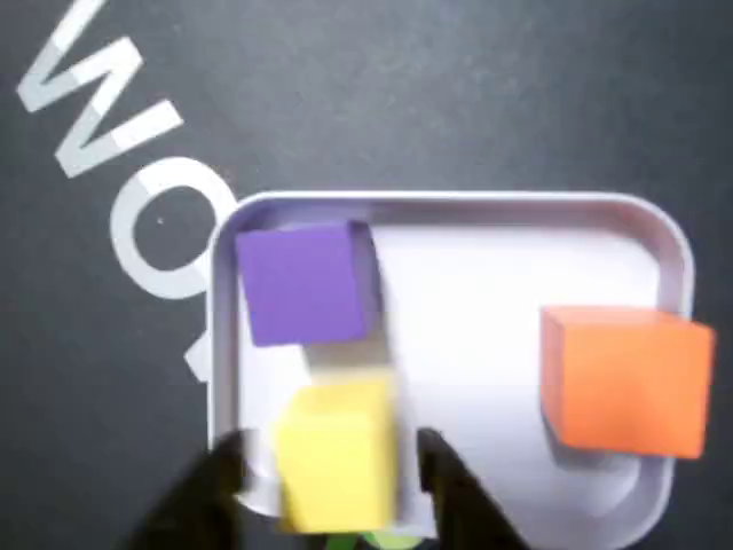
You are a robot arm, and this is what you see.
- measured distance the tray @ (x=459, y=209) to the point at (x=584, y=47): 57mm
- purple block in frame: Yes
